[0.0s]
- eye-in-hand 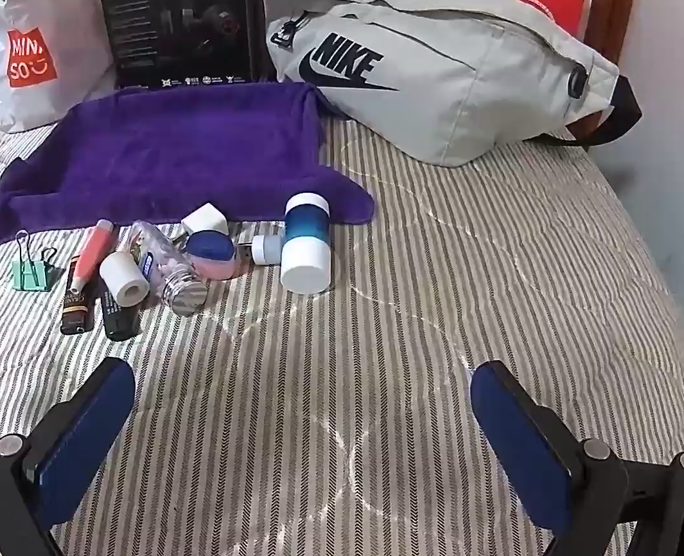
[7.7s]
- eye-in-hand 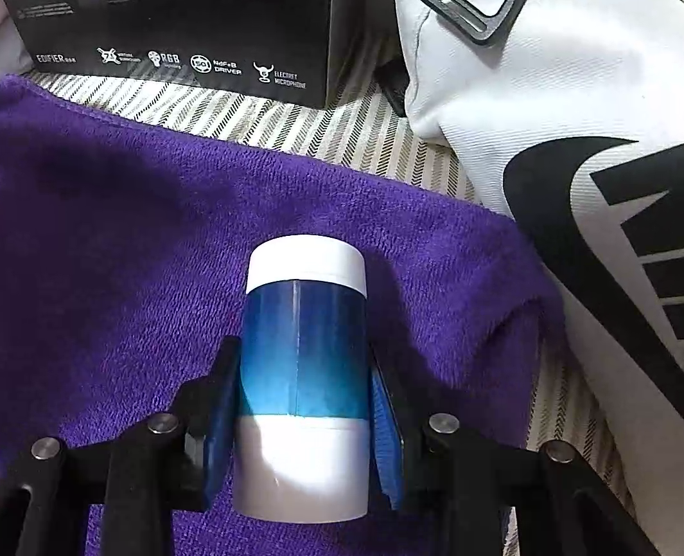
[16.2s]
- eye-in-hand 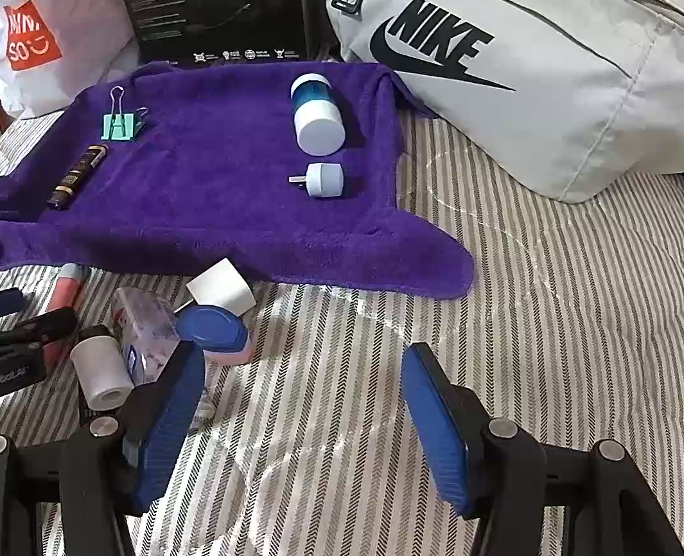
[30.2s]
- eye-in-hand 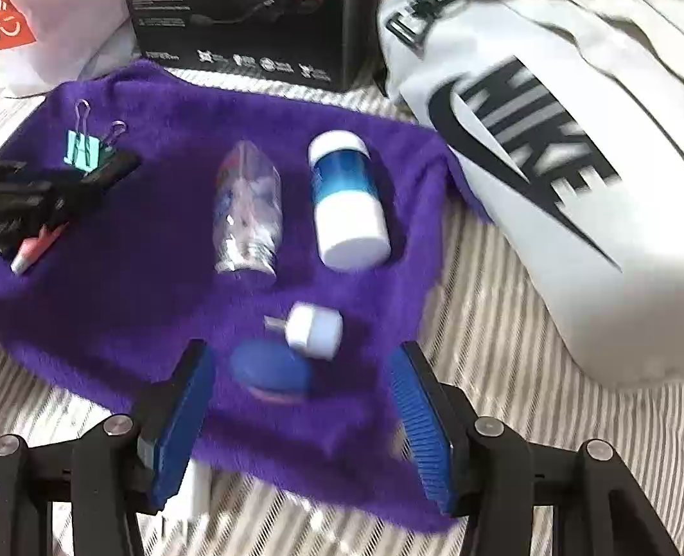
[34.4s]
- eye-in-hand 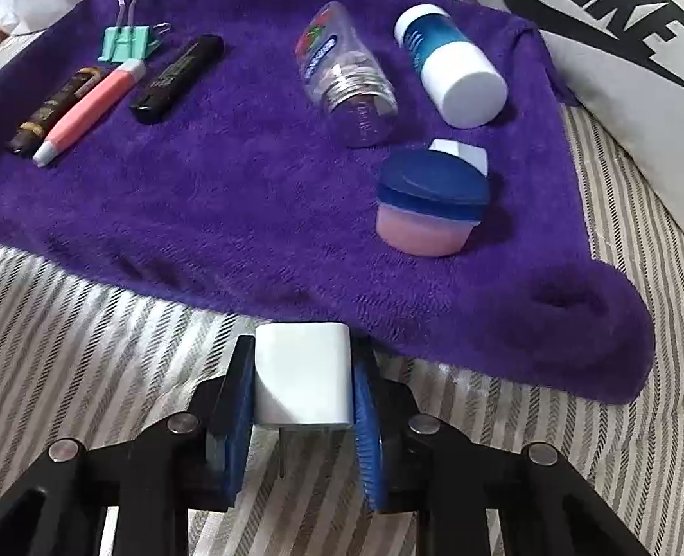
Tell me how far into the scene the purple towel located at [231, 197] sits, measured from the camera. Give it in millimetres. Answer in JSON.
{"estimate_mm": 154}
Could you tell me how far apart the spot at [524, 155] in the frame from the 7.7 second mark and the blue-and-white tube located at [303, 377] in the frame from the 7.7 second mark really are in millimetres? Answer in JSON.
{"estimate_mm": 85}
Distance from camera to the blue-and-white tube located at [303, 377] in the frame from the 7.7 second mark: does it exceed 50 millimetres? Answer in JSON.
{"estimate": true}
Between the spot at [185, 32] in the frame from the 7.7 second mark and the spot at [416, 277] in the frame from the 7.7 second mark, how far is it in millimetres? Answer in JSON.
{"estimate_mm": 151}
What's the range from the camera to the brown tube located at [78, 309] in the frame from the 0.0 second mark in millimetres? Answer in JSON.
{"estimate_mm": 252}
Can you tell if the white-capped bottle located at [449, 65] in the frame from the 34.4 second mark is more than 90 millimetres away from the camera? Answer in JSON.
{"estimate": true}
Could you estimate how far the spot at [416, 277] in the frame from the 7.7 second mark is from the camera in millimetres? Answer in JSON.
{"estimate_mm": 119}
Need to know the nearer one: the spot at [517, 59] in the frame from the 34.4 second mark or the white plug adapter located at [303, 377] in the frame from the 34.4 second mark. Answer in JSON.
{"estimate": "white plug adapter located at [303, 377] in the frame from the 34.4 second mark"}
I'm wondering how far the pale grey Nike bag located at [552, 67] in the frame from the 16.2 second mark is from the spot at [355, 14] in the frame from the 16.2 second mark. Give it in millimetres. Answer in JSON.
{"estimate_mm": 199}
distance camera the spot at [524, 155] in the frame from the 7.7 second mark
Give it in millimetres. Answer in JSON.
{"estimate_mm": 101}
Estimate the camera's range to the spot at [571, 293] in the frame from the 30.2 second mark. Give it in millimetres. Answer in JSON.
{"estimate_mm": 178}
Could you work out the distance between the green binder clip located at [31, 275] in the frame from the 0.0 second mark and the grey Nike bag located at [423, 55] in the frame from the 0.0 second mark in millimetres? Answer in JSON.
{"estimate_mm": 416}
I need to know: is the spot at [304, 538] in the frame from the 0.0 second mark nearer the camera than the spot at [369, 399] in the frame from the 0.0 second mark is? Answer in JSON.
{"estimate": true}
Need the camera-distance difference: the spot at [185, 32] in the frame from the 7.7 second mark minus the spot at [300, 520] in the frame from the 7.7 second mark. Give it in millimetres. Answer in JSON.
{"estimate_mm": 67}
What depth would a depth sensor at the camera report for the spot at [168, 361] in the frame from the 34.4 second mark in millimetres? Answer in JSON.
{"estimate_mm": 126}
